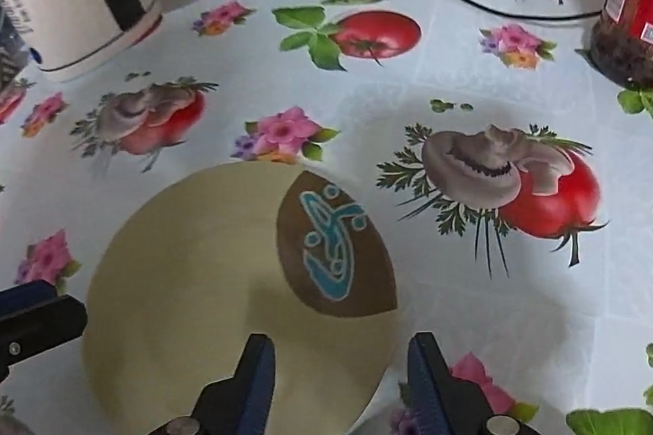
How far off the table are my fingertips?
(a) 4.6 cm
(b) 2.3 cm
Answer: a
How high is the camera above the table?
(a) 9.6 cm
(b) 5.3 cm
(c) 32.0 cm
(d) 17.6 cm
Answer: d
